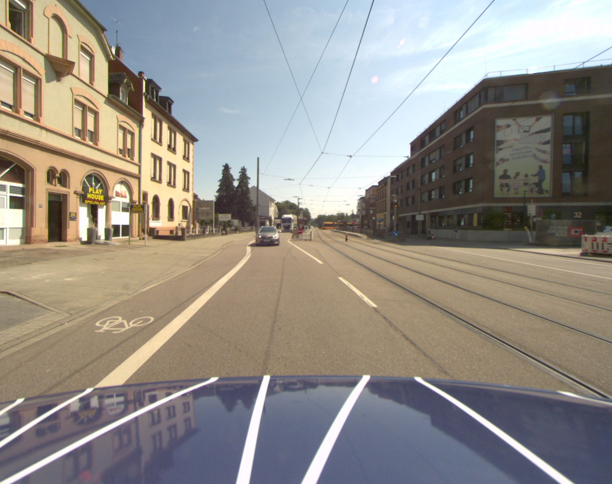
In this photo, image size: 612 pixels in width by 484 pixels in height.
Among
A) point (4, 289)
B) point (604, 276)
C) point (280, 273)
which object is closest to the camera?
point (4, 289)

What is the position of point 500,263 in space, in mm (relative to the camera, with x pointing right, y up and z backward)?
(8334, -886, -14347)

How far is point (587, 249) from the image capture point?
740 inches

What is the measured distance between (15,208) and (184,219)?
19163 mm

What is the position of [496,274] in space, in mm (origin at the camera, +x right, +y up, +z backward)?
(6607, -1098, -11576)

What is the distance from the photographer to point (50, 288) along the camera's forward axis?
6.56 m

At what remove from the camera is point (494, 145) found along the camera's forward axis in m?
33.8

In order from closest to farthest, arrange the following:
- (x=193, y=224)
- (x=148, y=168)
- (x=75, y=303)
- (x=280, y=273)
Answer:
(x=75, y=303) < (x=280, y=273) < (x=148, y=168) < (x=193, y=224)

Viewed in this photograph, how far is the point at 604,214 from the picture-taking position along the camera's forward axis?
3442cm

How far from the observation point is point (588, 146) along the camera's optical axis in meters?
33.0

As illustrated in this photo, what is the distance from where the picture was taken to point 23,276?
7451mm

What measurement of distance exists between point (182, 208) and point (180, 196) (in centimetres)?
185

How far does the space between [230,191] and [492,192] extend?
173 feet

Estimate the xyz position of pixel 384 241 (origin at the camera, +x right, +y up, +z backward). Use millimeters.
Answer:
(7287, 82, -29905)

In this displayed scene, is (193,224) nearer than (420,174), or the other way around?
(193,224)

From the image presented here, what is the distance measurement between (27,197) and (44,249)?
98.8 inches

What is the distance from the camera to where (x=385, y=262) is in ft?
44.3

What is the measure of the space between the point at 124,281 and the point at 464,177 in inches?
1566

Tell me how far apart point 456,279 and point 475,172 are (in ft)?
101

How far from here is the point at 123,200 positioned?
19.0 meters

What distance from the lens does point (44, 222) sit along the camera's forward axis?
1265 centimetres

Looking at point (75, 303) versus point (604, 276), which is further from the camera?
point (604, 276)

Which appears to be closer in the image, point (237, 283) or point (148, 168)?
point (237, 283)
